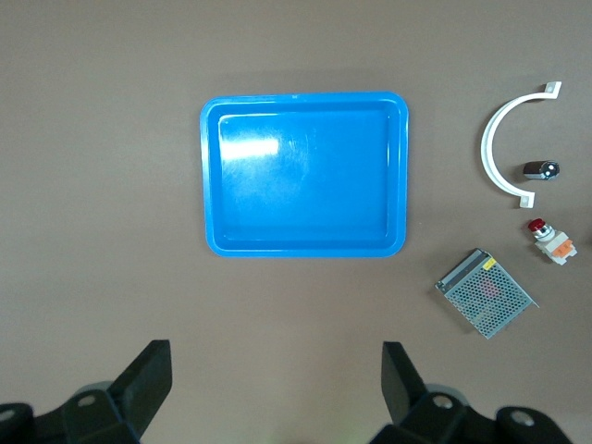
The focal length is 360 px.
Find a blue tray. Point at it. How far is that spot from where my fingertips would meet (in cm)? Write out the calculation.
Where the fingertips would meet: at (276, 361), depth ~ 16.4 cm
Blue tray: at (305, 170), depth ~ 60.9 cm
Forward = object depth - fingertip depth = 60.9 - 16.4 = 44.5 cm
Right of the fingertips ~ 2.2 cm
Down from the fingertips ~ -15.6 cm
Total distance = sqrt(forward**2 + right**2 + down**2) = sqrt(44.5**2 + 2.2**2 + (-15.6)**2) = 47.2 cm
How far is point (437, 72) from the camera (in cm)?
57.3
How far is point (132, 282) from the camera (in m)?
0.658
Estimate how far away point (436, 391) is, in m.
0.112
